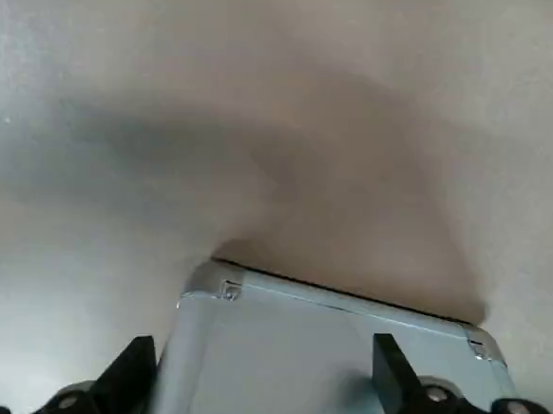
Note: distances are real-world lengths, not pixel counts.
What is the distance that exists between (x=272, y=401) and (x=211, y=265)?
0.064m

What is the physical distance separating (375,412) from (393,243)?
0.068m

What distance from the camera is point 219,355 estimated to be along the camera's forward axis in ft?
0.433

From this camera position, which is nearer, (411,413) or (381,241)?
(411,413)

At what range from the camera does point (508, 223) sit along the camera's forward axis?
0.487 feet

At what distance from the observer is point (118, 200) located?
15.9 cm

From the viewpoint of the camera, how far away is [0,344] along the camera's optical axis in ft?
0.808

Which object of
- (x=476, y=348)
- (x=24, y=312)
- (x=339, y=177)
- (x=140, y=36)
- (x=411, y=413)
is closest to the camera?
(x=411, y=413)

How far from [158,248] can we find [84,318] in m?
0.086

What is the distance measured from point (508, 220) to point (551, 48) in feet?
0.224

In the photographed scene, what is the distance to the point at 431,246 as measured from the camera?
160 millimetres

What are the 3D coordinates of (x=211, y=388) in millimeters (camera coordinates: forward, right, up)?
(123, -22, -61)

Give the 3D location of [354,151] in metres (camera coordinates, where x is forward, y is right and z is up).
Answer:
(0.134, 0.029, 0.020)

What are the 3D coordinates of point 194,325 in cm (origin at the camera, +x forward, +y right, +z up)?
(13.9, -3.1, -4.5)

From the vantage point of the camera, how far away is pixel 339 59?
0.115 m

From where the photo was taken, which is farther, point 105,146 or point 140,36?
point 105,146

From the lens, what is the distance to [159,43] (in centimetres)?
11.7

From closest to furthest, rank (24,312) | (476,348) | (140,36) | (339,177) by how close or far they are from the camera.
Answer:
(140,36) → (339,177) → (476,348) → (24,312)

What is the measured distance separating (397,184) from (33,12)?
13.4 cm

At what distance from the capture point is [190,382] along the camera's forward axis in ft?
0.406

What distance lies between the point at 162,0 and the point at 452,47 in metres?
0.088

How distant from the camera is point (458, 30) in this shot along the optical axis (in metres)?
0.107
